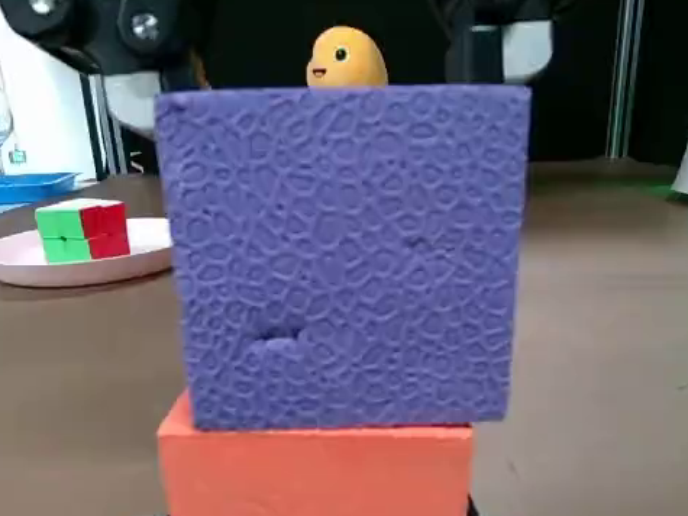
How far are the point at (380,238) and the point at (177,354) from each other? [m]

0.243 m

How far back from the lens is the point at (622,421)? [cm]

21.6 cm

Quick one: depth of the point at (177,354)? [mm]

302 mm

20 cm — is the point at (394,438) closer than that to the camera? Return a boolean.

true

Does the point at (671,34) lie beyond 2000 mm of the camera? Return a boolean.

false

